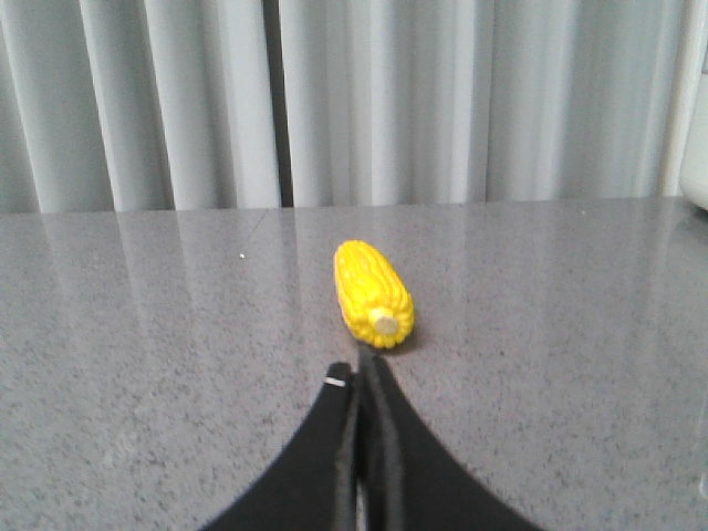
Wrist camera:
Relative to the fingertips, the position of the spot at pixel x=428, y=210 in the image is higher.
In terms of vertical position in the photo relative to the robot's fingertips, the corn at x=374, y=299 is further up.
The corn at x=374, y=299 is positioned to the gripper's right.
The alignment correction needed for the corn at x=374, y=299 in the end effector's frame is 1.1 cm right and 8.9 cm down.
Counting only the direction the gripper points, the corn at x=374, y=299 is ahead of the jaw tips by 23.8 cm.
